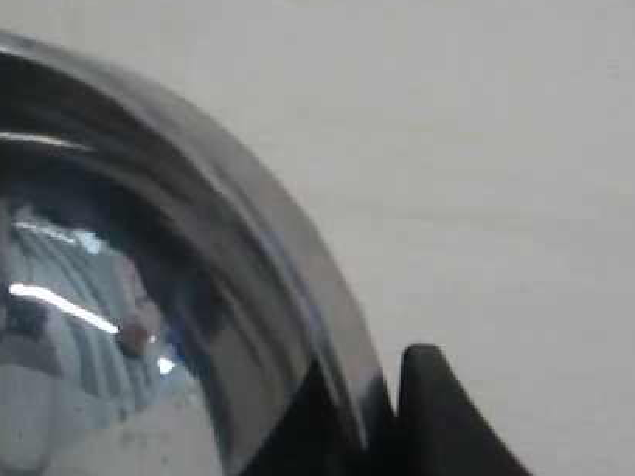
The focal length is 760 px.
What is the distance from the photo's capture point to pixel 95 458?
0.15 m

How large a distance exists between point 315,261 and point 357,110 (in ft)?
0.17

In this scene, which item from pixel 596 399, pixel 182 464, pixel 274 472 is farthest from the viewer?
pixel 596 399

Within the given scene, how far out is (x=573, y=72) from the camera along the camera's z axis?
0.25 m

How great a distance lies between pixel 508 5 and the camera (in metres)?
0.26

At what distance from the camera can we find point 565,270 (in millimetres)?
241

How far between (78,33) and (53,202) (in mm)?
128

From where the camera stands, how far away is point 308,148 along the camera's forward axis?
253 millimetres

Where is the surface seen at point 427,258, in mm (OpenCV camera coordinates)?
(36, 7, 245)

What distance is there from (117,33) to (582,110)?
0.520ft

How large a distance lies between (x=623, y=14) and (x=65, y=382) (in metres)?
0.21

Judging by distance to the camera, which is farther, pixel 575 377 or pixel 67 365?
pixel 575 377

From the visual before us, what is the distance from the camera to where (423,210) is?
0.25m

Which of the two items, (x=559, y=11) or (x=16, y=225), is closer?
(x=16, y=225)

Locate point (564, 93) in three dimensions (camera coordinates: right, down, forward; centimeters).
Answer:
(8.3, -4.8, 25.0)

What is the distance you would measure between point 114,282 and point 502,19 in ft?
0.55

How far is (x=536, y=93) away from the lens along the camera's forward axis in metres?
0.25

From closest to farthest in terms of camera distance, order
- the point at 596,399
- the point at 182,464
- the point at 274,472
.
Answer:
1. the point at 274,472
2. the point at 182,464
3. the point at 596,399

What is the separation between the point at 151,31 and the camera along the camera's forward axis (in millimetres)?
262

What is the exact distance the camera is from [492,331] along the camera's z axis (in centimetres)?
24.0

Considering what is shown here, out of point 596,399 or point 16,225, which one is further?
point 596,399

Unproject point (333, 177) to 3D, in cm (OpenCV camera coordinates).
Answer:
(0.5, -2.0, 25.1)

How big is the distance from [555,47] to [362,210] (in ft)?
0.28
